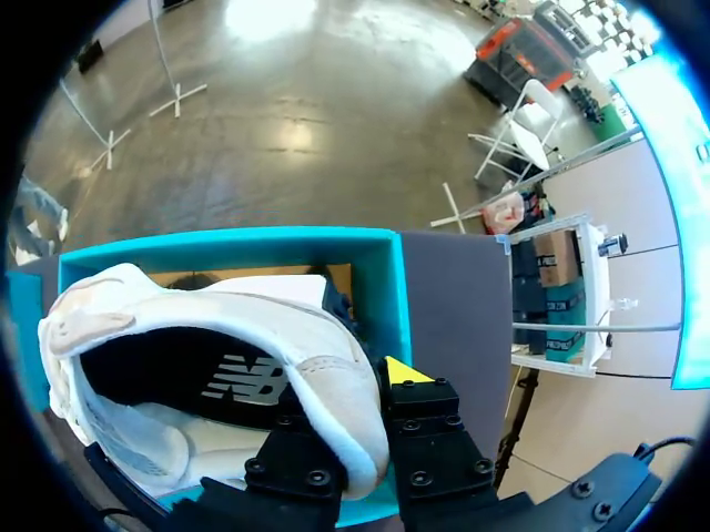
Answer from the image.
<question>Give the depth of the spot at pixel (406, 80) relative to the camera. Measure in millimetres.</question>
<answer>Roughly 1440 mm from the viewpoint.</answer>
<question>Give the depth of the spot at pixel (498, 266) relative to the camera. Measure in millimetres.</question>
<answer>Roughly 404 mm from the viewpoint.</answer>
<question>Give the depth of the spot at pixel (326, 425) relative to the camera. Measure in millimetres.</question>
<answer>Roughly 61 mm from the viewpoint.</answer>
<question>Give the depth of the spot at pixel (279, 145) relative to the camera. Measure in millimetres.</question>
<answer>Roughly 1067 mm from the viewpoint.</answer>
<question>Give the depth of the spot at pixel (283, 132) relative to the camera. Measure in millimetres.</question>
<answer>Roughly 1082 mm from the viewpoint.</answer>
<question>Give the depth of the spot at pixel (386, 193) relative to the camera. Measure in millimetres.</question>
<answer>Roughly 1225 mm from the viewpoint.</answer>
